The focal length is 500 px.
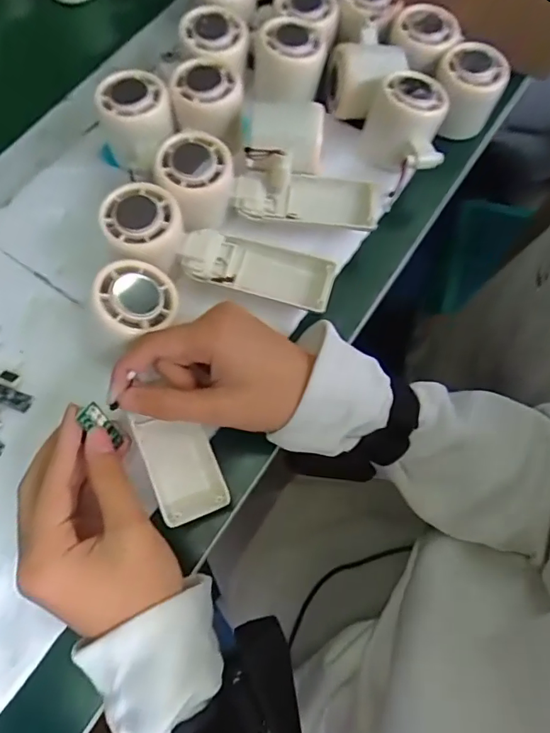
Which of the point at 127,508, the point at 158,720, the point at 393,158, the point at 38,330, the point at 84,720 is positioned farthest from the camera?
the point at 393,158

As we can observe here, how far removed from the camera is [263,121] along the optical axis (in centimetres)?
40.9

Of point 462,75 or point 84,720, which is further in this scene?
point 462,75

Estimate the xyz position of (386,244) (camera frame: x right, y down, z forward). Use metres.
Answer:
(0.102, -0.111, 0.461)

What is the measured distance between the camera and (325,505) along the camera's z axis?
0.475 metres

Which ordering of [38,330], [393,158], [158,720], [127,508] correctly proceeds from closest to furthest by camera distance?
[158,720], [127,508], [38,330], [393,158]

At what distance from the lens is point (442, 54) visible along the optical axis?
1.388 feet

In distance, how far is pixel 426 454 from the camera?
1.110ft

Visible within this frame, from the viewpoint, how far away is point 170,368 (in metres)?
0.312

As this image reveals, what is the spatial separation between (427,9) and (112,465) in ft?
1.480

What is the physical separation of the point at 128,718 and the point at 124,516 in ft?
0.316

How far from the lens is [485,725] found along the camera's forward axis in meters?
0.243

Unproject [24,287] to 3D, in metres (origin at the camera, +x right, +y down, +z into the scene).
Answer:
(-0.189, -0.060, 0.381)

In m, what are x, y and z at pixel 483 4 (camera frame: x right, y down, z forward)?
(0.199, -0.346, 0.482)

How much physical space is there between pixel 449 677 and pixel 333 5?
49.7 centimetres

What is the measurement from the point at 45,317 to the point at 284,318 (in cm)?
17.7

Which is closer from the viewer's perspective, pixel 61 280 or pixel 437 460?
pixel 437 460

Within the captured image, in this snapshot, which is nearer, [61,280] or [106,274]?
[106,274]

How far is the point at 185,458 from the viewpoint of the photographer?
12.96 inches

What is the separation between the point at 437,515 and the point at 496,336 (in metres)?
0.174

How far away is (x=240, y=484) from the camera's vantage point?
0.386 meters

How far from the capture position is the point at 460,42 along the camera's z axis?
42.1 cm

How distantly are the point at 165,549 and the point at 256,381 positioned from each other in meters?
0.108
